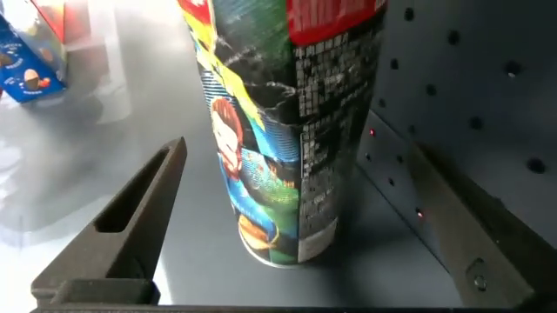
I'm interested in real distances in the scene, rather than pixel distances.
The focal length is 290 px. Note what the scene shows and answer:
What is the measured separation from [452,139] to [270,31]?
9.9cm

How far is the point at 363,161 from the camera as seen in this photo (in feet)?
0.66

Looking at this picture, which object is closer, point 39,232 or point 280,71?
point 280,71

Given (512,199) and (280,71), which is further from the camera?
(512,199)

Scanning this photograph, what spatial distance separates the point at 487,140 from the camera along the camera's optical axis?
10.8cm

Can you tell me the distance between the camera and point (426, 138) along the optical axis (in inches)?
5.37

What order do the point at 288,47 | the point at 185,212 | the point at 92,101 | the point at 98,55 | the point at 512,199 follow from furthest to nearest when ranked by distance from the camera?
the point at 98,55
the point at 92,101
the point at 185,212
the point at 512,199
the point at 288,47

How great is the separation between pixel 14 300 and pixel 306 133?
22.5 centimetres

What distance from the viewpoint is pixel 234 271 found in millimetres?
188

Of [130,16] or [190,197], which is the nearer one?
[190,197]

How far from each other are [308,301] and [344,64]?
0.492ft

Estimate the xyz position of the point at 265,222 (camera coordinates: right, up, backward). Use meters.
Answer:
(-0.005, -0.031, -0.133)

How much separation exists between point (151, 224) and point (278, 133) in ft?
0.16

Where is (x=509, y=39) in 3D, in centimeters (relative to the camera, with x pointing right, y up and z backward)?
(7.4, 3.6, -8.9)

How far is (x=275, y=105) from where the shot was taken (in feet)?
0.26

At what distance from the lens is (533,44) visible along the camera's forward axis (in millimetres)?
84

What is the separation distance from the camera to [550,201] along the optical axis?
9.6 cm

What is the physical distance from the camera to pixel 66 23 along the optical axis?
44.0 centimetres

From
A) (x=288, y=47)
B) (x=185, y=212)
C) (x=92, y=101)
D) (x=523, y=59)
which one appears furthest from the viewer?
(x=92, y=101)

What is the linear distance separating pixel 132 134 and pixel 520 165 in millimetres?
286

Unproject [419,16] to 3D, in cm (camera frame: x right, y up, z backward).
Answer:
(5.8, 5.6, -11.3)

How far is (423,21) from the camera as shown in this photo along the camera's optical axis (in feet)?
0.37

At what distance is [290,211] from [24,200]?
0.24 metres
